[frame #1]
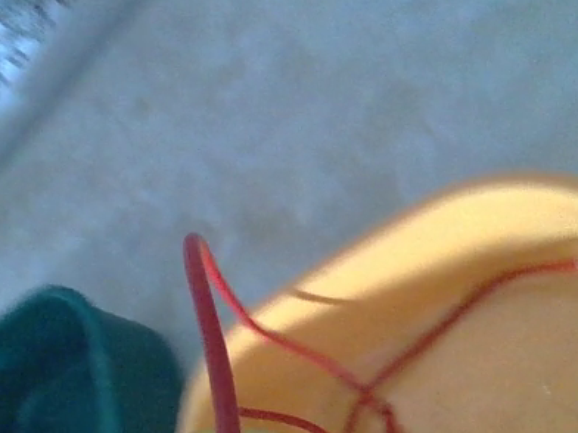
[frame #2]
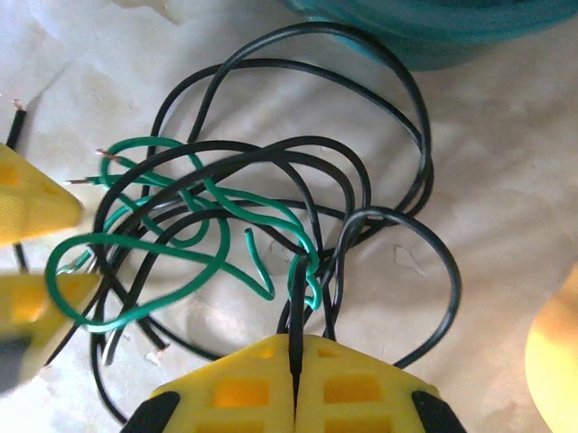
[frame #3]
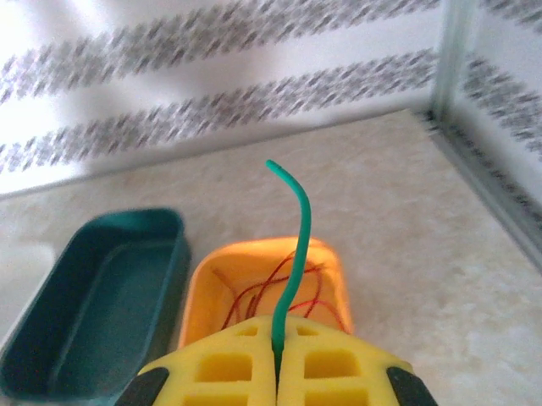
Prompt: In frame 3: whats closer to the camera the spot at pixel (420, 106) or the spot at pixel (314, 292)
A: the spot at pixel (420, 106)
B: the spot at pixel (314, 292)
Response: B

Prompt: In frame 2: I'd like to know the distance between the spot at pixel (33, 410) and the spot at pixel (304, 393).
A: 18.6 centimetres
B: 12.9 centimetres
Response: A

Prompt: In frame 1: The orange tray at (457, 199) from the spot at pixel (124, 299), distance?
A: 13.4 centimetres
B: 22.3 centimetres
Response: B

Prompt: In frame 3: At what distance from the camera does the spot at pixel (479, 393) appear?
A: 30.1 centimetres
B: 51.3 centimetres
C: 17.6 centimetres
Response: A

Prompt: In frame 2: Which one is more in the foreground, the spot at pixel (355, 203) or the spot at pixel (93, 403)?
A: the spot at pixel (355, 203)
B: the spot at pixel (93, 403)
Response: A

